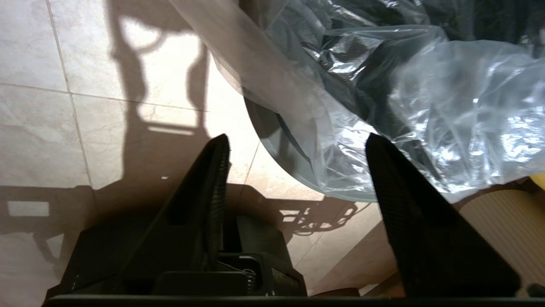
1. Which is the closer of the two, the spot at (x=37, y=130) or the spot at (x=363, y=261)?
The closer one is the spot at (x=37, y=130).
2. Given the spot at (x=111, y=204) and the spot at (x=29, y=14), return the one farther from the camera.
The spot at (x=111, y=204), it's more distant.
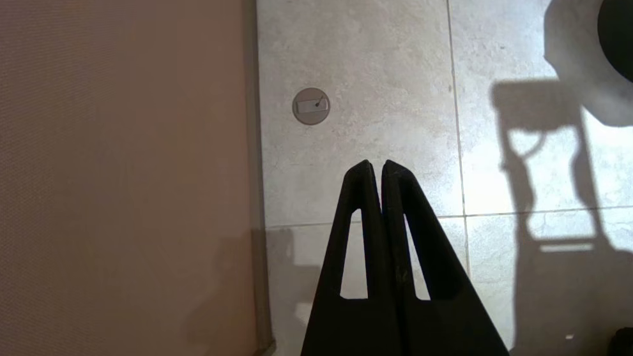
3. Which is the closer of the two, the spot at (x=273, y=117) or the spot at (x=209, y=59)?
The closer one is the spot at (x=209, y=59).
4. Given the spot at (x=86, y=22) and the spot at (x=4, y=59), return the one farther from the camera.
The spot at (x=86, y=22), it's more distant.
